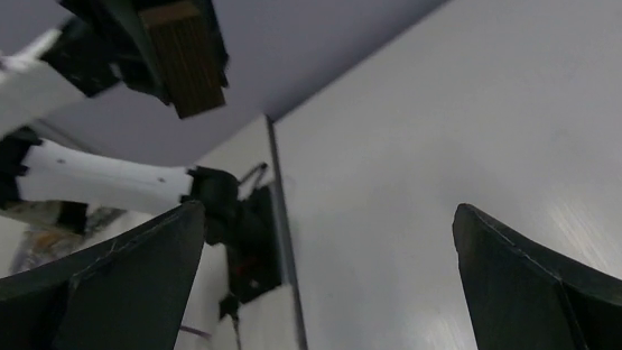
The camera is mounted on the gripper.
- Say how far the tool tip is from the dark brown striped block at x=176, y=27. A rough figure will do. Tell me briefly.
- Looks like 157 mm.
